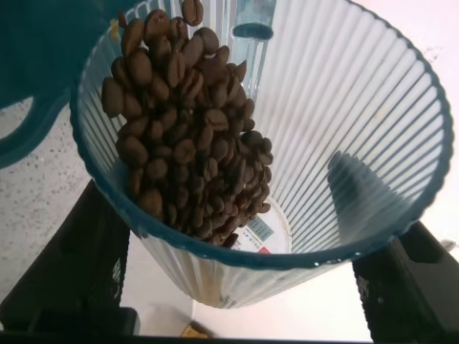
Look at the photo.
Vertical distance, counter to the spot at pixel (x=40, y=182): 0mm
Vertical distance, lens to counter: 184mm
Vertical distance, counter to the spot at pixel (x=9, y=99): 74mm
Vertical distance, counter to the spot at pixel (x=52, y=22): 50mm
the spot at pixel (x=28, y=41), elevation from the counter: 52mm
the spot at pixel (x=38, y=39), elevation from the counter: 54mm
